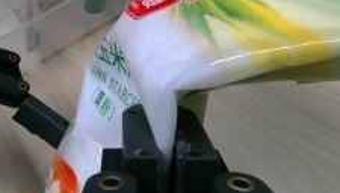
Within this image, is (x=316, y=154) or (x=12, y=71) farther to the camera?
(x=316, y=154)

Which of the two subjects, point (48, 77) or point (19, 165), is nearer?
point (19, 165)

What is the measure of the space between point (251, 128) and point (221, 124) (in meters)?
0.02

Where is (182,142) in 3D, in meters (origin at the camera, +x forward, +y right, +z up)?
(0.081, 0.003, -0.011)

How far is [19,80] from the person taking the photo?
194 mm

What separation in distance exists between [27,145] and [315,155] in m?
0.21

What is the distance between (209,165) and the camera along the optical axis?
74 millimetres

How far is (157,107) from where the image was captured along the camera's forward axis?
0.09 metres

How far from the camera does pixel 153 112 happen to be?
85 mm

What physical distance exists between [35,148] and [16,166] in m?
0.02

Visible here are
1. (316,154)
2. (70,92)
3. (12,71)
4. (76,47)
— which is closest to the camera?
(12,71)

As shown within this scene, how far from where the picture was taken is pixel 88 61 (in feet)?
1.04

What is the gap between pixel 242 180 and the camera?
0.07 metres

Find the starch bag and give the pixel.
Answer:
(227, 38)

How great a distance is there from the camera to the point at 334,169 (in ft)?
0.72

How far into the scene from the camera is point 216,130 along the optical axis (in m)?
0.25

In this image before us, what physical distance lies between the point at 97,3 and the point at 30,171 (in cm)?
17.9

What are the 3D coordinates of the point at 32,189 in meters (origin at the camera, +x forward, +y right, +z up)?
(0.225, -0.099, -0.067)
